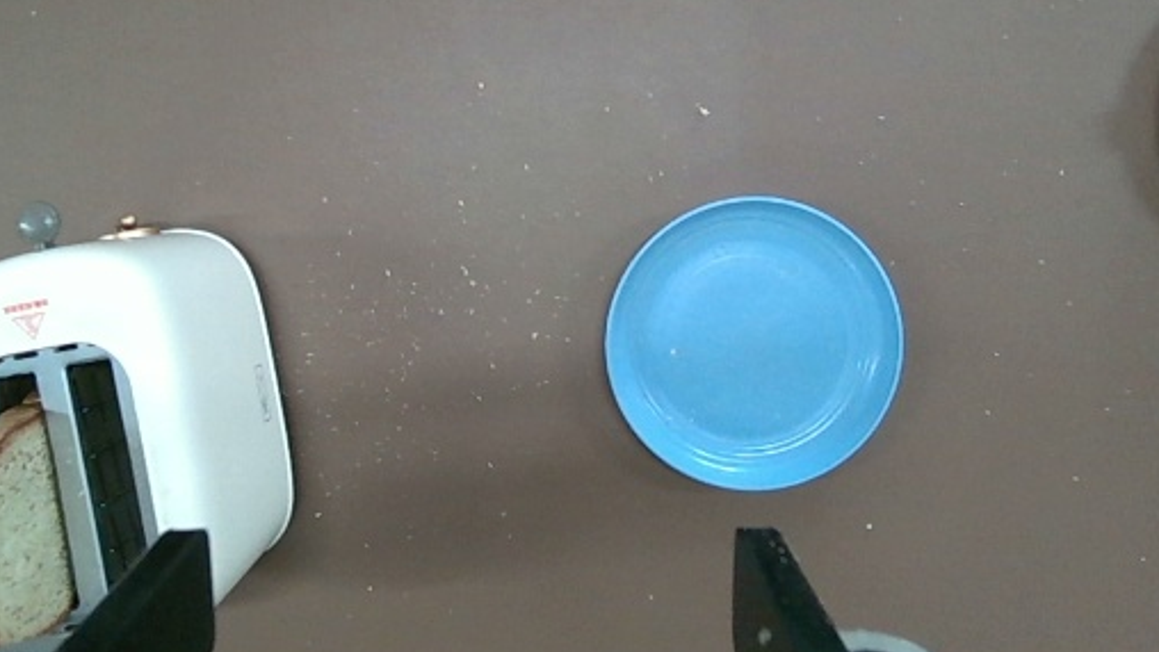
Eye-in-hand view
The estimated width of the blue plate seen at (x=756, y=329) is 0.198 meters.
